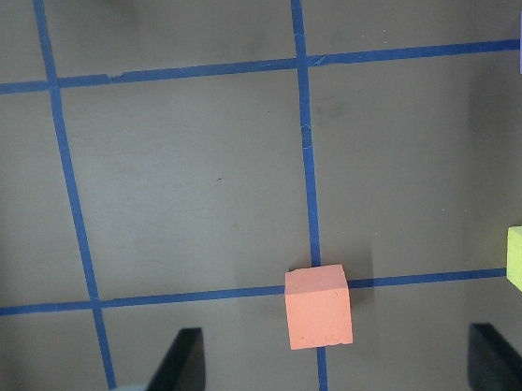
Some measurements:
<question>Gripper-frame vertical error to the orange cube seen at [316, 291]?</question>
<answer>7.7 centimetres down.</answer>
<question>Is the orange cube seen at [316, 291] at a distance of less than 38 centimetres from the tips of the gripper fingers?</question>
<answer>Yes.</answer>
